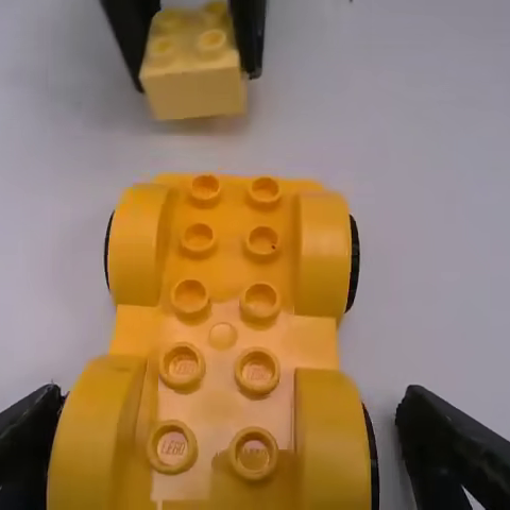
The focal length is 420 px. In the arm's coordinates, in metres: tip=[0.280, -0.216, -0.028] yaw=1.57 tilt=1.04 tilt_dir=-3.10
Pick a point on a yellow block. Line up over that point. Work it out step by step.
Yellow block: pixel (192, 77)
Spot straight below the gripper: (229, 409)
Offset right in the picture ≈ -0.009 m
Offset up in the picture ≈ 0.094 m
Picture right, in the arm's axes = (cos(yaw), sin(yaw)) = (cos(1.57), sin(1.57)) = (0.001, 1.000)
Picture up, in the arm's axes = (-sin(yaw), cos(yaw)) = (-1.000, 0.001)
Move = offset right · picture right + offset up · picture up = -0.009 · (0.001, 1.000) + 0.094 · (-1.000, 0.001) = (-0.094, -0.009) m
New position = tip + move = (0.280, -0.216) + (-0.094, -0.009) = (0.186, -0.225) m
Length of the move = √((-0.094)² + (-0.009)²) = 0.094 m
Already lined up (within 0.02 m)? 0.094 ≥ 0.02, so no
